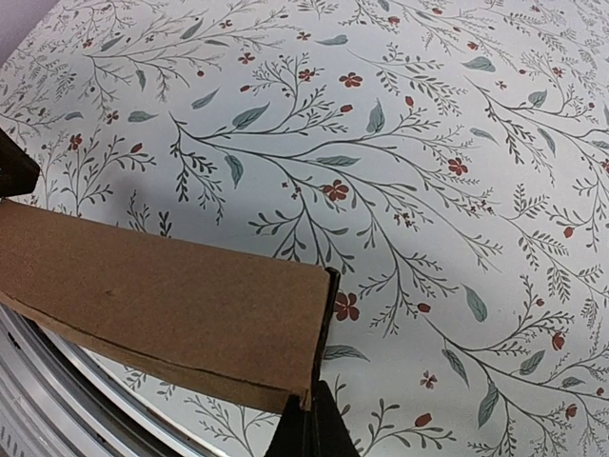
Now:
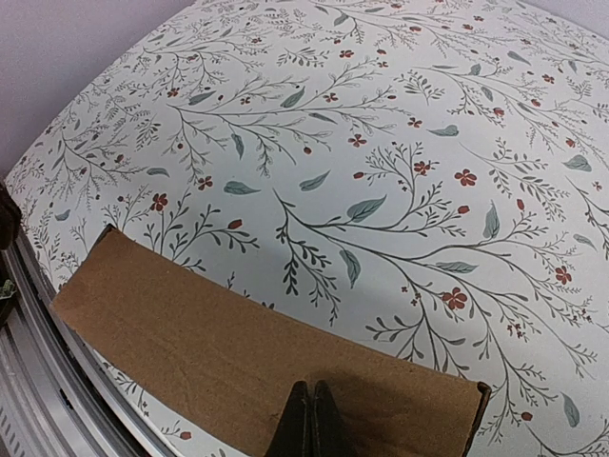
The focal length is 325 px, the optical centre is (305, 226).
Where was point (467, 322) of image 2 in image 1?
[350, 212]
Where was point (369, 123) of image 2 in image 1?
[259, 41]
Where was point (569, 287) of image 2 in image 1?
[465, 178]
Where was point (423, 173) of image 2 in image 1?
[307, 80]
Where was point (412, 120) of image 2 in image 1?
[301, 34]
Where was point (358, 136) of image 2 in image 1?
[247, 54]
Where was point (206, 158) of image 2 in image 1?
[114, 95]
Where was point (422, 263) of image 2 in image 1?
[302, 159]
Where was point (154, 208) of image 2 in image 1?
[71, 148]
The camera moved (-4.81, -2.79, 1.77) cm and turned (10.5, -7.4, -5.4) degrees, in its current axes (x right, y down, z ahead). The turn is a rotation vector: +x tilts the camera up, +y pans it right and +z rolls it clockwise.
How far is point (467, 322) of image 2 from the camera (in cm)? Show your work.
In image 1: (350, 212)
Lens distortion: too large to triangulate
Depth ≈ 17.9 cm
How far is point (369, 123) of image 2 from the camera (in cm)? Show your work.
In image 1: (259, 41)
Lens distortion: too large to triangulate
Depth ≈ 26.8 cm
